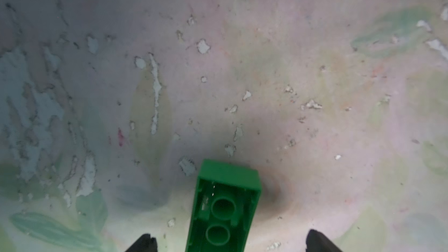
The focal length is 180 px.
How far must I push the gripper forward so the fingertips line up with the smooth green plastic lego brick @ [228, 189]? In millimetres, please. Return JSON. -> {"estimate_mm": 10}
Find the gripper displacement, left-right and up-down in the camera view, that aligns it with the smooth green plastic lego brick. In millimetres, please. Return JSON. Positive means right and down. -> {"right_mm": -1, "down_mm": -21}
